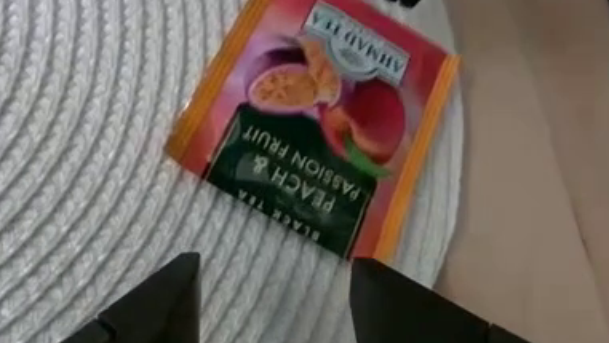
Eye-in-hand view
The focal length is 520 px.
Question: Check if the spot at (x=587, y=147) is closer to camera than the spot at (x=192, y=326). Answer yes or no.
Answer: No

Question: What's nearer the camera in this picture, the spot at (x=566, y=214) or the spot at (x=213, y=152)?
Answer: spot at (x=213, y=152)

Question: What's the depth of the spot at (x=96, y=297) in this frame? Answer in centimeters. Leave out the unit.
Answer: 11.5

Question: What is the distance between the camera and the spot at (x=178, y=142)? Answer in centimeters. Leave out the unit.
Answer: 13.2

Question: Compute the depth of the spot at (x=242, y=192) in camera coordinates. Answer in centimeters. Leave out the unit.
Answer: 13.5

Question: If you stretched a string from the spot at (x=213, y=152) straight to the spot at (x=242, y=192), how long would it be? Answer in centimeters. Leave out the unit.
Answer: 1.3

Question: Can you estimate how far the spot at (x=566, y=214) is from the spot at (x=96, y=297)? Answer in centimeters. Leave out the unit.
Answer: 15.3

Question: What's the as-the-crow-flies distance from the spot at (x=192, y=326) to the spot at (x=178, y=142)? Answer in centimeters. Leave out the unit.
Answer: 5.8

